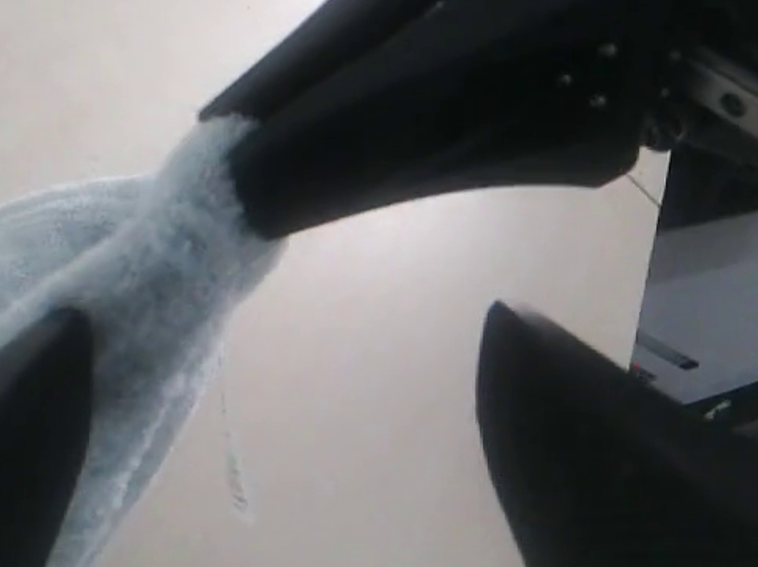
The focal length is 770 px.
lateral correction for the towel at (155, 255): Left
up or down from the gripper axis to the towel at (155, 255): Up
